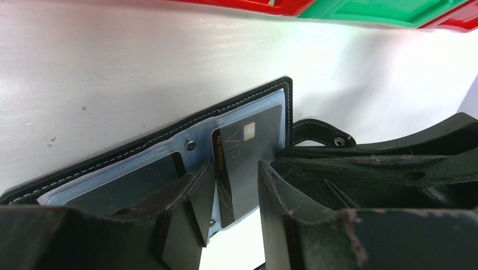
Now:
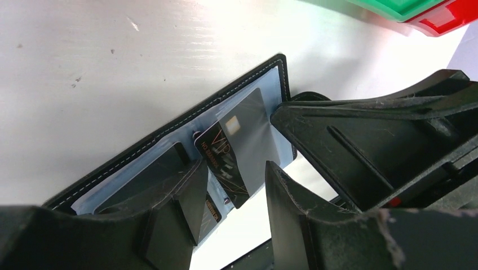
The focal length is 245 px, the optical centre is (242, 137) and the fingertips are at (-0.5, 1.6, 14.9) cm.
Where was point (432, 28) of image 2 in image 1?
[459, 26]
